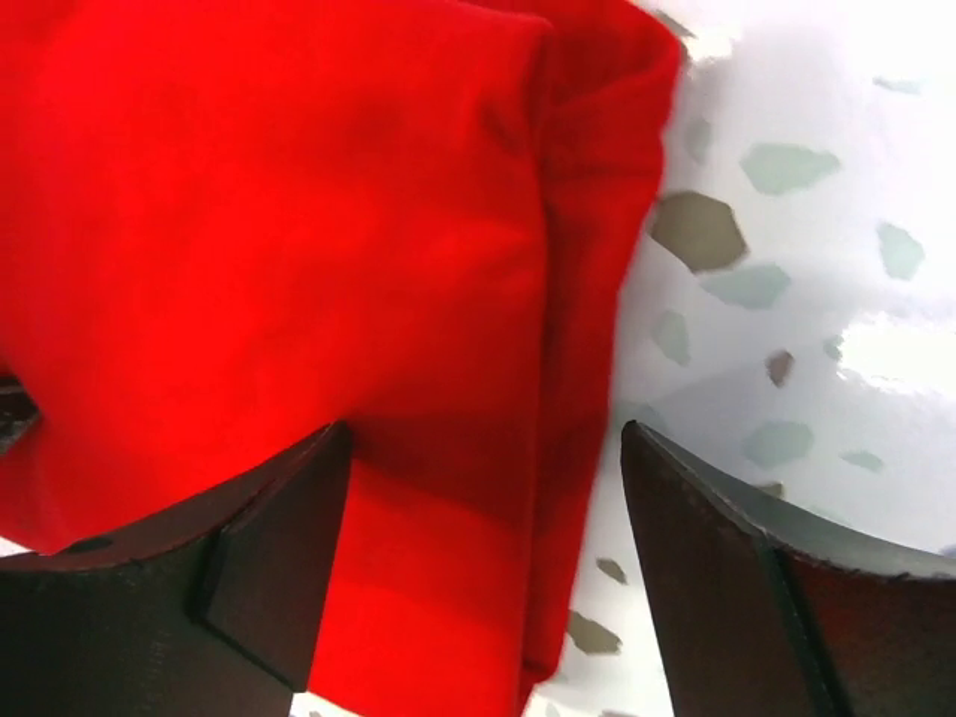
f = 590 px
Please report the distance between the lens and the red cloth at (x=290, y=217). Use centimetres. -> By my estimate, the red cloth at (x=290, y=217) is 14.7 centimetres from the camera.
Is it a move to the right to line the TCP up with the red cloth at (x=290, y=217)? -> Nope.
